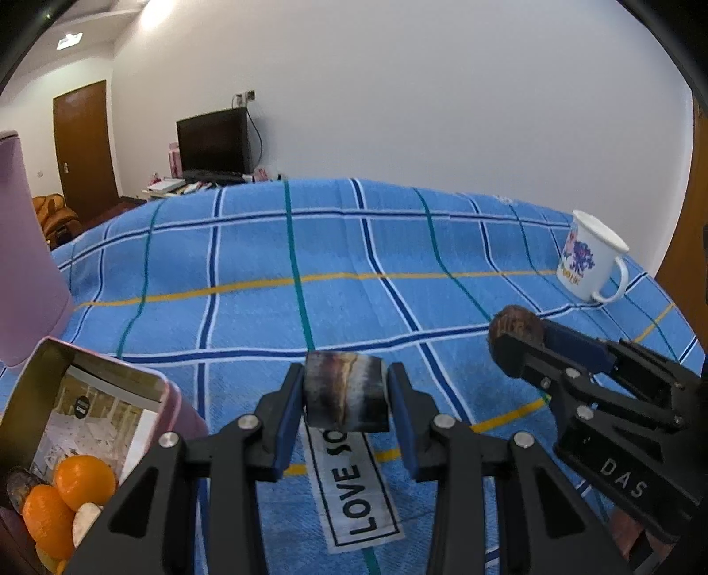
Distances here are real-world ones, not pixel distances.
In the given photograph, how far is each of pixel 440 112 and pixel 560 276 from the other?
3.414 feet

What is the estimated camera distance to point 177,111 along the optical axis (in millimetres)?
1506

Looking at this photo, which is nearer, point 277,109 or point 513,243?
point 513,243

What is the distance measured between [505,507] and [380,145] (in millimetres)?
1381

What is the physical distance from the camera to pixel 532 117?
0.736 m

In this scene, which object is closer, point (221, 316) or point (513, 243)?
point (221, 316)

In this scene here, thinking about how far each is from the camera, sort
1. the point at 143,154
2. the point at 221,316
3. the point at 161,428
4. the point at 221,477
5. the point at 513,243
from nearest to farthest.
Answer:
the point at 221,477
the point at 161,428
the point at 221,316
the point at 513,243
the point at 143,154

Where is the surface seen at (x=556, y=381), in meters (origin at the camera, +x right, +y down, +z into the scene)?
(0.086, 0.032, 0.083)

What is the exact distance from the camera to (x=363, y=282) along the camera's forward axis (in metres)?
0.242

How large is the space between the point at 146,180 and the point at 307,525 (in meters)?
3.429

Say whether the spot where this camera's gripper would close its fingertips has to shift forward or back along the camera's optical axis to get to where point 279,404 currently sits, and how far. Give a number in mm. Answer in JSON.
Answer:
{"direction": "back", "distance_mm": 42}

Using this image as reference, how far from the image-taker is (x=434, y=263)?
0.278 m

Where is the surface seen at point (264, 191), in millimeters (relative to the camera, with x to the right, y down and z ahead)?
(-89, -121, 268)

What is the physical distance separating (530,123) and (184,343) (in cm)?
133.7

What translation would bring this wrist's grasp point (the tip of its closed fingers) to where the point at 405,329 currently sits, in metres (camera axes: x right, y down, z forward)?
(0.045, -0.015, 0.069)

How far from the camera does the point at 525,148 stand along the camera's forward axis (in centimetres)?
84.0

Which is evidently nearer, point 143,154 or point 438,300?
point 438,300

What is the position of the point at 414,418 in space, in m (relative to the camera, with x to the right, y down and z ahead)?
(0.022, 0.038, 0.081)

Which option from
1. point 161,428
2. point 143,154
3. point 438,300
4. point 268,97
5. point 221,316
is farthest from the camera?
point 143,154

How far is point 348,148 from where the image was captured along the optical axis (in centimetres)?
122.6

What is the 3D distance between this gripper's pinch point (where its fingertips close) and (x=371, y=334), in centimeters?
7.0

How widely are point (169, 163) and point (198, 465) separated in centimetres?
275.0

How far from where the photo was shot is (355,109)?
1084 millimetres

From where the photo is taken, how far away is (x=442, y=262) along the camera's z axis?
0.928ft

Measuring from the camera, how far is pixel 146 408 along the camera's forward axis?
0.419 feet

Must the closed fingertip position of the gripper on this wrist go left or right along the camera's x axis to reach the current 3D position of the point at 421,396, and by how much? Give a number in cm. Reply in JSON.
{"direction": "right", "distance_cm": 2.8}

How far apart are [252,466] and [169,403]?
0.197 feet
